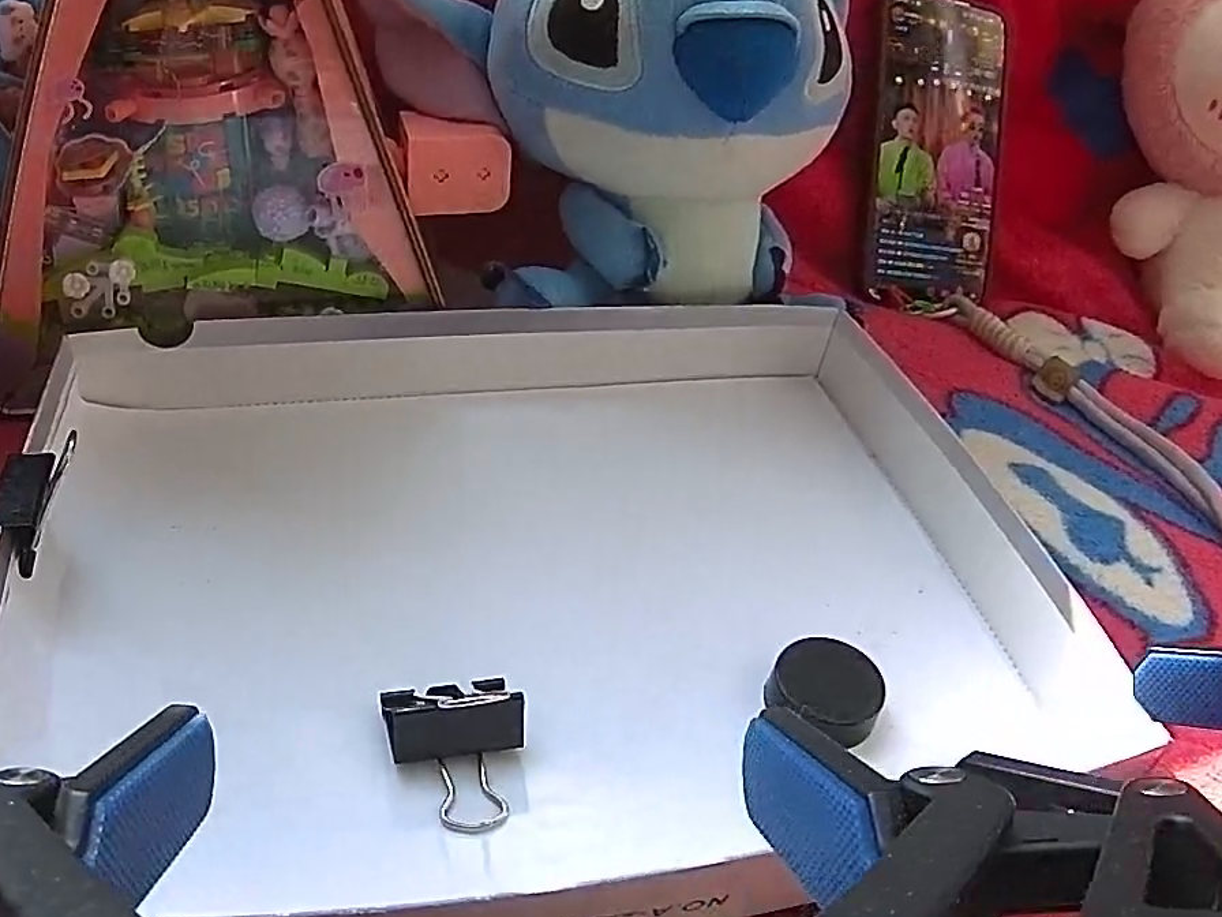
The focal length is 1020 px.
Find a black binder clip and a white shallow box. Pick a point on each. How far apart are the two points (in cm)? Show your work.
Black binder clip: pixel (449, 721), depth ≈ 23.9 cm
White shallow box: pixel (297, 517), depth ≈ 31.3 cm
Difference across the image ≈ 6.7 cm
Depth difference = 31.3 − 23.9 = 7.4 cm
Distance = √(difference across the image² + depth difference²) = √(6.7² + 7.4²) = 10.0 cm
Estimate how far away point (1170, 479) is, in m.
0.366
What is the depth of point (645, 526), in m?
0.324
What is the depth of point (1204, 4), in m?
0.396
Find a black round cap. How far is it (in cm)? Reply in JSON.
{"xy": [828, 684], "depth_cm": 26.2}
